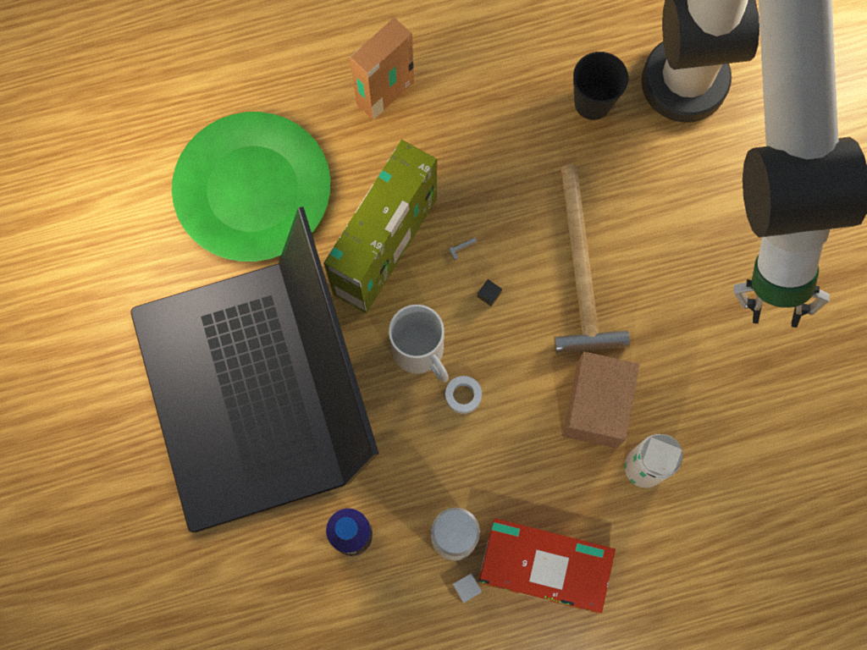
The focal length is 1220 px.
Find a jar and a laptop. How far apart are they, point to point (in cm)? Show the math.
Jar: at (654, 460), depth ≈ 166.1 cm
Laptop: at (255, 388), depth ≈ 182.0 cm
Gap in the image plane ≈ 57.2 cm
Depth gap = 182.0 - 166.1 = 15.9 cm
Distance = √(gap in the image plane² + depth gap²) = √(57.2² + 15.9²) = 59.4 cm
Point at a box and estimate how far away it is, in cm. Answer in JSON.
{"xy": [383, 68], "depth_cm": 180.0}
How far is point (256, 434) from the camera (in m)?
1.802
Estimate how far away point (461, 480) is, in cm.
180.0
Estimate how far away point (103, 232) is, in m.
1.890
